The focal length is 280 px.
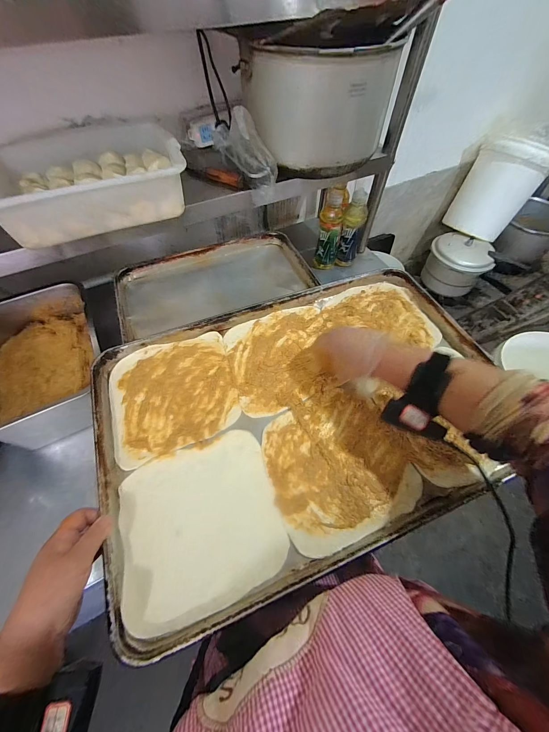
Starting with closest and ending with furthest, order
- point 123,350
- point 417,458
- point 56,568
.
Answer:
point 56,568
point 417,458
point 123,350

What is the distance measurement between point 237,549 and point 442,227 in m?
1.78

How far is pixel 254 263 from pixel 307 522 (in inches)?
21.64

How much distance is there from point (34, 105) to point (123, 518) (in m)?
0.84

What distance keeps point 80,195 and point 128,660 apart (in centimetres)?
62.6

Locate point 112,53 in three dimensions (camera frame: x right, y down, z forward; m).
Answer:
(-0.341, -0.656, 0.591)

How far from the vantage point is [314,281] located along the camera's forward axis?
0.60 m

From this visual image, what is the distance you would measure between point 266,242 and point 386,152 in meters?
0.40

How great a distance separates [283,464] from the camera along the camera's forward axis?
0.39 m

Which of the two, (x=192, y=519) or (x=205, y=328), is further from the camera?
(x=205, y=328)

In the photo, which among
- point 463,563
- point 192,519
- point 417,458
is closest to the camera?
point 192,519

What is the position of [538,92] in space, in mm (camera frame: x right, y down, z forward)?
(1323, -1370, 1409)

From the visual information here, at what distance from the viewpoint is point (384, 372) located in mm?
347

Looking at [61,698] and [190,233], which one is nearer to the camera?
[61,698]

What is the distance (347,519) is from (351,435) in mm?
110

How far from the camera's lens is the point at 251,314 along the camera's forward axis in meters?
0.52

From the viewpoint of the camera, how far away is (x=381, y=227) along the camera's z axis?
1342 mm

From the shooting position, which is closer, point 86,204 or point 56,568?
point 56,568

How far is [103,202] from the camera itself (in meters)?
0.48

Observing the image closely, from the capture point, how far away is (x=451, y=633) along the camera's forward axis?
0.19 meters

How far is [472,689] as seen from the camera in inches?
6.30

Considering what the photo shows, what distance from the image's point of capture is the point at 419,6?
496mm

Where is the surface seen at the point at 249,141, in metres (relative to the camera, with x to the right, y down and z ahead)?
(-0.052, -0.464, 0.582)
